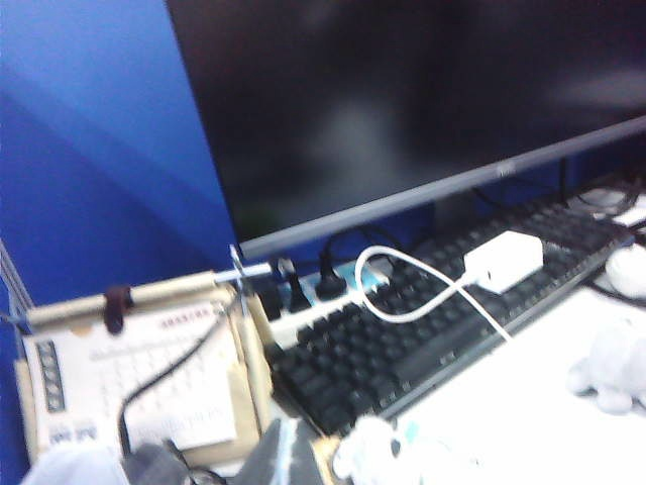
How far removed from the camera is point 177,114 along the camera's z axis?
1.693 ft

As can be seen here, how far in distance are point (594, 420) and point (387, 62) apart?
353mm

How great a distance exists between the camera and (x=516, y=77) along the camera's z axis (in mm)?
485

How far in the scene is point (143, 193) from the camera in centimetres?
53.2

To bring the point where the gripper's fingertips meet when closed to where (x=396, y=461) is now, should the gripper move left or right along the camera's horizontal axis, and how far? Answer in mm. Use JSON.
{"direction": "right", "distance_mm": 50}

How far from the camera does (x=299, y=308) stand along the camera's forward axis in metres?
0.527

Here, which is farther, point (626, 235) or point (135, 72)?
point (626, 235)

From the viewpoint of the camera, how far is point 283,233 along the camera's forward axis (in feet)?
1.481

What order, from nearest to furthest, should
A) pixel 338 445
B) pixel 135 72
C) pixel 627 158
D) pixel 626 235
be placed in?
1. pixel 338 445
2. pixel 135 72
3. pixel 626 235
4. pixel 627 158

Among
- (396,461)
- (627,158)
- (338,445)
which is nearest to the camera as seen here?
(396,461)

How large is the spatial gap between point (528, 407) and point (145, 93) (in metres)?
0.483

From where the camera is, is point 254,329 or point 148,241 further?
point 148,241

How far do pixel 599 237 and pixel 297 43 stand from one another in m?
0.396

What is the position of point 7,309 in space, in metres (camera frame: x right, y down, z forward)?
(-0.328, 0.067, 0.465)

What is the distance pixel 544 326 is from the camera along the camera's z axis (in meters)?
0.469

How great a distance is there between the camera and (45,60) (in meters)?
0.454

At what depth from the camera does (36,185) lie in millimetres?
489

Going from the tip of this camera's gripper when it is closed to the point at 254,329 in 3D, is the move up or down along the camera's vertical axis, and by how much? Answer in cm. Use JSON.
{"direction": "down", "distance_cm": 3.5}

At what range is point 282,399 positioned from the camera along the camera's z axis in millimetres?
445

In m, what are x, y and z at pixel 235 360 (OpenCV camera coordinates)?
(-0.080, 0.097, 0.381)

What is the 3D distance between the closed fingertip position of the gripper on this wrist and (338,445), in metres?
0.254

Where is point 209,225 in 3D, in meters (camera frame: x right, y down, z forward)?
(-0.153, -0.022, 0.574)

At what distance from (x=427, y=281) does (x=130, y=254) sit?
351 millimetres

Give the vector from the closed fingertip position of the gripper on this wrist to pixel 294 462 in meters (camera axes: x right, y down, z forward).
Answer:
(0.003, 0.001, -0.013)

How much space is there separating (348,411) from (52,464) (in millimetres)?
223

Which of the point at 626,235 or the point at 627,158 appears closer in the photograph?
the point at 626,235

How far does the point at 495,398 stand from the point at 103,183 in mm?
458
